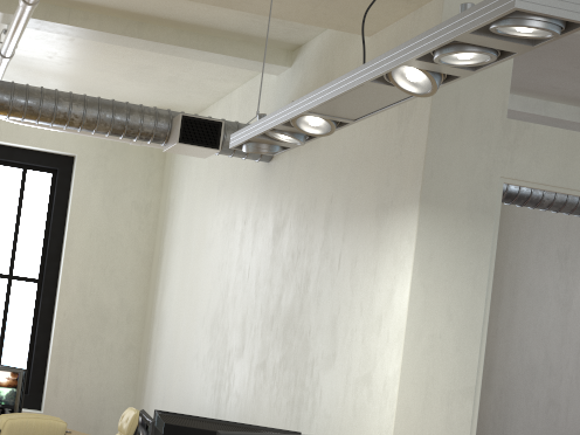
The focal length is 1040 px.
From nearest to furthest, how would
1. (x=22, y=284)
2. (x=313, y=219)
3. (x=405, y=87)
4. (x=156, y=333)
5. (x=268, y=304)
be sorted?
1. (x=405, y=87)
2. (x=313, y=219)
3. (x=268, y=304)
4. (x=156, y=333)
5. (x=22, y=284)

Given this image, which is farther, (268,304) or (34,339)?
(34,339)

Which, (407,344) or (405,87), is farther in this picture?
(407,344)

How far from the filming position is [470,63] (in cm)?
431

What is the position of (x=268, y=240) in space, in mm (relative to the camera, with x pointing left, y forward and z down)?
(204, 9426, 206)

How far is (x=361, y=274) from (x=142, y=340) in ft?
20.4

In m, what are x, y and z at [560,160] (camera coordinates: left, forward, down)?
(-1.75, 7.35, -0.36)

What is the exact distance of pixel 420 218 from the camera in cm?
693

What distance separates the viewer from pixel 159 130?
364 inches

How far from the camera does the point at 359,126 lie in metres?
8.01

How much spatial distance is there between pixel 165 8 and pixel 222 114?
2741 mm

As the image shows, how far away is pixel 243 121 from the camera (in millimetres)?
10664

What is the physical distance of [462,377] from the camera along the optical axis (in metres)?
6.94

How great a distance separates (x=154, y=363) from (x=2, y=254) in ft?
29.5

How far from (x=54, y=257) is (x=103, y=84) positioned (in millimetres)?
2729

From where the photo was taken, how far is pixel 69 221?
42.6 ft

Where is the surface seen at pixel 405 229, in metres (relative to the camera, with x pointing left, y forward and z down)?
(-0.73, 7.06, 0.09)

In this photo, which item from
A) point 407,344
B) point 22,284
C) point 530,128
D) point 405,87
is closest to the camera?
point 405,87

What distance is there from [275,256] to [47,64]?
11.4 feet

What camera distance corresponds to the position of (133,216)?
43.6 feet

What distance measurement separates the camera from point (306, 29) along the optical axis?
9.01m

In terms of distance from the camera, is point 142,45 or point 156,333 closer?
point 142,45

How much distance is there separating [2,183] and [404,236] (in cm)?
1485
